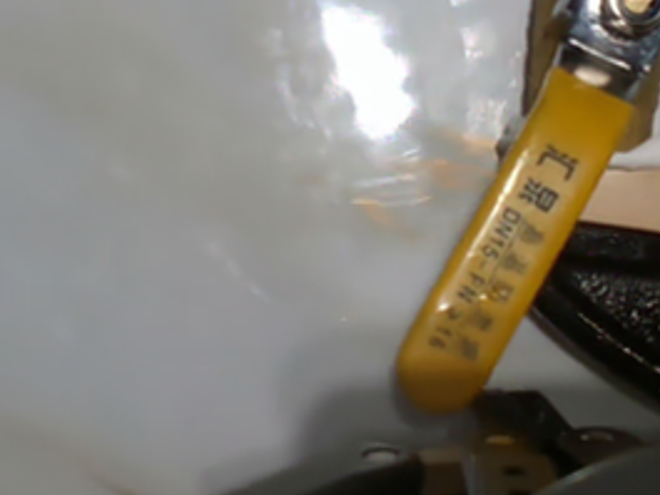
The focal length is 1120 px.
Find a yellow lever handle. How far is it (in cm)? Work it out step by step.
Pixel: (556, 160)
Endpoints: (423, 405), (595, 88)
Span in pixels = sqrt((595 - 423)^2 + (405 - 88)^2) = 361 px
Real span ≈ 7.3 cm
Distance = focal length * real span / span in pixels = 1120 * 7.3 / 361 = 22.6 cm
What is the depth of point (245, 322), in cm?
26.9
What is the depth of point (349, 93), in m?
0.27
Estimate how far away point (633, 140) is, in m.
0.24
